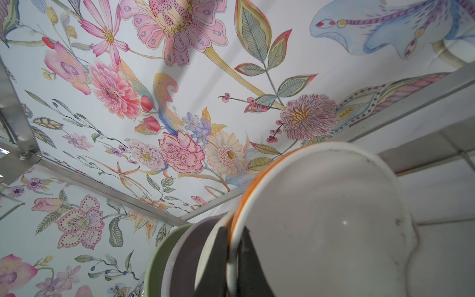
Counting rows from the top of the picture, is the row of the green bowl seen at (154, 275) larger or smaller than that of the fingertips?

The row number is larger for the green bowl seen at (154, 275).

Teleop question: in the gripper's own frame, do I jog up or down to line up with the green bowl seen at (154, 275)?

Shift down.

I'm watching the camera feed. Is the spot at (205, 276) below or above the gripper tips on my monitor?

In the image, the spot at (205, 276) is below the gripper tips.

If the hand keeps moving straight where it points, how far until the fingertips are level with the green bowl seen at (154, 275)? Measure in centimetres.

4.8 cm in the pointing direction.

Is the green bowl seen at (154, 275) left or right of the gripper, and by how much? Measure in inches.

It's 3.6 in to the left.

